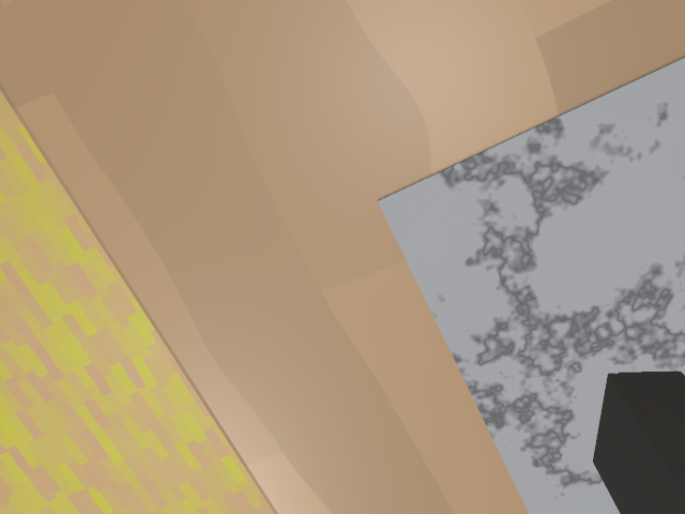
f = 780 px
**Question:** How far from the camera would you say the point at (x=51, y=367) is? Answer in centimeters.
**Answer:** Around 117.8 centimeters.

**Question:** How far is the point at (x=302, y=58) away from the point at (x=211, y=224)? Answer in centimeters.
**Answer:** Approximately 5.6 centimeters.

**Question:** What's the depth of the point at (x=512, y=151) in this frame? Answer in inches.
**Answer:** Depth: 9.1 inches.

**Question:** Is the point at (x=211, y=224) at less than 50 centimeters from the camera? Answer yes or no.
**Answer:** Yes.

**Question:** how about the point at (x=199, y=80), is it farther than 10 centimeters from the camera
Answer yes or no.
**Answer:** Yes.

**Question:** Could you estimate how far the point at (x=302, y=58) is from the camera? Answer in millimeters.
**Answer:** That's 217 millimeters.

